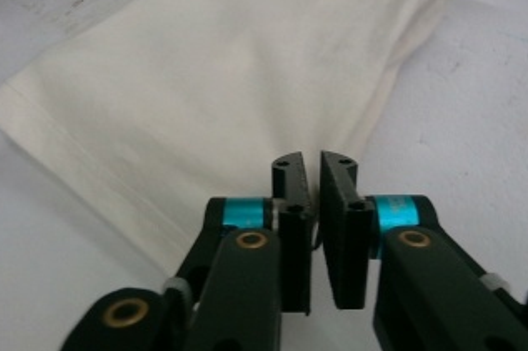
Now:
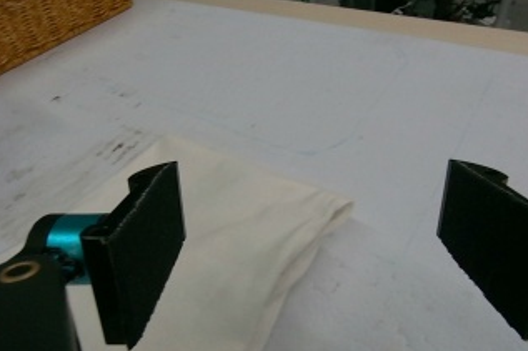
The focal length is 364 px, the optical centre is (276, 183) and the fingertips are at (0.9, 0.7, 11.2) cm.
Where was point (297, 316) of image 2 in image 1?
[410, 96]
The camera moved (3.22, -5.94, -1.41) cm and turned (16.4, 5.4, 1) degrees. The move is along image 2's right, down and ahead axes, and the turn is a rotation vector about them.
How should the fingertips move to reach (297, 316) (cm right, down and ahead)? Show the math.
In image 1: (410, 96)
Lens distortion: small
With the camera's turn undone = (410, 96) rotated by (-16.4, -5.4, -1) degrees = (369, 201)
Shift in y = 201 - 316 = -115 px
Pixels from centre = 201 - 183 = 18 px
Depth = (focal length × move down - pixels from centre × move ahead) / shift = (364 × (-5.94) - 18 × (-1.41)) / (-115) = (-2162.16 - (-25.38)) / (-115) = -2136.78 / (-115) = 18.6 cm
Right of the camera = (x - centre x) × depth / focal length = (297 - 276) × 18.6 / 364 = 1.1 cm
Down from the camera = (y - centre y) × depth / focal length = (316 - 183) × 18.6 / 364 = 6.8 cm
From the fingertips = (right, down, depth) - fingertips = (1.1, 6.8, 18.6) - (0.9, 0.7, 11.2) = (0.2, 6.1, 7.4) cm
Would closing now pinch that exact spot? no
